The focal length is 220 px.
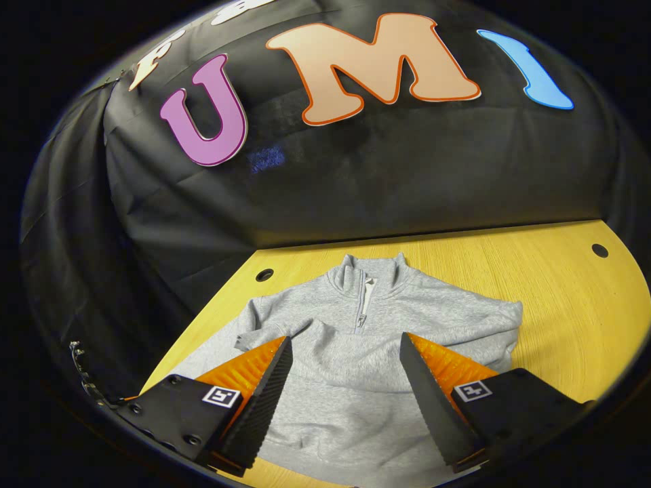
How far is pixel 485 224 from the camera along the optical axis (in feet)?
1.324

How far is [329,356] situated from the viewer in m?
0.273

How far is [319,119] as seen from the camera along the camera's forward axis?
379 mm

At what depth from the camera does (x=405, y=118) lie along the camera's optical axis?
334 mm

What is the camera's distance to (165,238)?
605 millimetres

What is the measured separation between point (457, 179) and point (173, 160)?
0.705m

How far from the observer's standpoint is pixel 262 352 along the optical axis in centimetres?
12.0

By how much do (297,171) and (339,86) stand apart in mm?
239

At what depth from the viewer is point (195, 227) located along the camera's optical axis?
0.594 m

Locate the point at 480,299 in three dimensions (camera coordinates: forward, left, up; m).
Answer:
(0.240, -0.216, -0.089)

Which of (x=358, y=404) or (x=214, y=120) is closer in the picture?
(x=358, y=404)

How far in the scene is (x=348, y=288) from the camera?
0.411 m

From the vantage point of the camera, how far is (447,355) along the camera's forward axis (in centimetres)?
9.8

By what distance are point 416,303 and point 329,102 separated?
45.3 centimetres

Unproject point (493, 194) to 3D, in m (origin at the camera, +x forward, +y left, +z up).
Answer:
(0.351, -0.354, 0.125)

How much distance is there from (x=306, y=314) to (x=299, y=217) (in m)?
0.288

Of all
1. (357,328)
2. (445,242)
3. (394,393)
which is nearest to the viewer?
(394,393)

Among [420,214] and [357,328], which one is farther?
[420,214]

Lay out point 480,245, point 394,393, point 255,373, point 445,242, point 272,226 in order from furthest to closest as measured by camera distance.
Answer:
point 272,226 > point 445,242 > point 480,245 > point 394,393 > point 255,373

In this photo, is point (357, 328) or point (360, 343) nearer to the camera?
point (360, 343)

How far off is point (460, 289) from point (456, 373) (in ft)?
0.787

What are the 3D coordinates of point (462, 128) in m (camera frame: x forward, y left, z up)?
(0.302, -0.259, 0.260)

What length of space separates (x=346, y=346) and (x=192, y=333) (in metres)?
0.396
